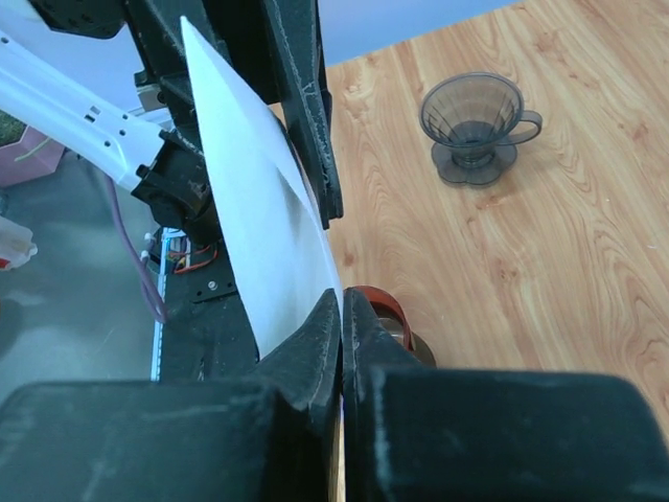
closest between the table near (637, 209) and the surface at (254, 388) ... surface at (254, 388)
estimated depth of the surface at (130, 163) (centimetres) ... 44.0
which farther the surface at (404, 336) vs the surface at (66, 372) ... surface at (66, 372)
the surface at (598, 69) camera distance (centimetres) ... 54.0
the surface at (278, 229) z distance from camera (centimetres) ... 13.9
